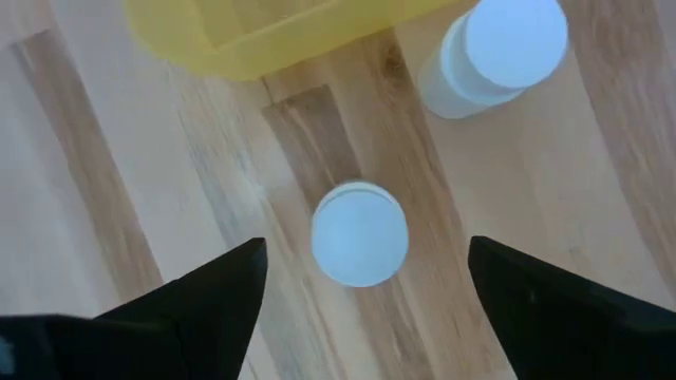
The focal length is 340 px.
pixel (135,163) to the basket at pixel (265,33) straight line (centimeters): 12.4
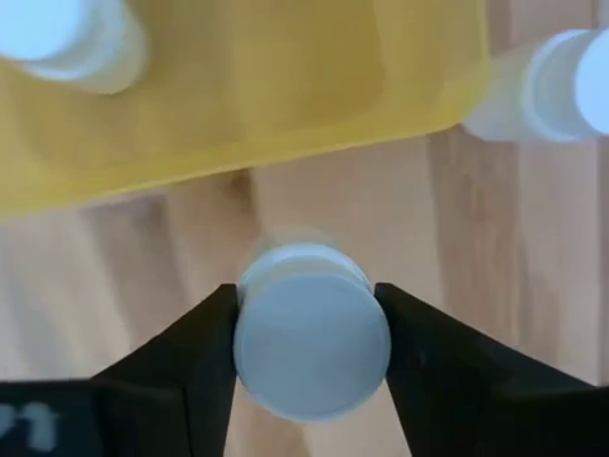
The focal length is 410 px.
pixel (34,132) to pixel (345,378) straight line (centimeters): 17.3
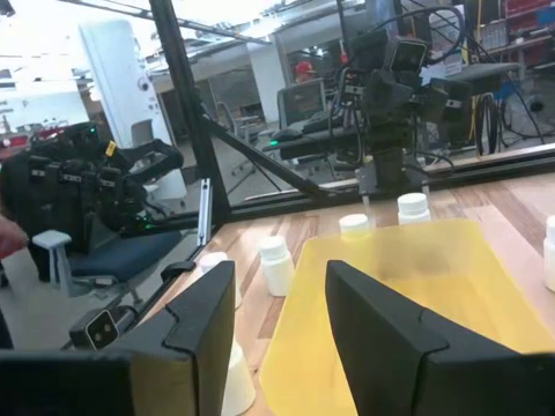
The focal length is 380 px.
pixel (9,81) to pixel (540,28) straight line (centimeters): 476.0
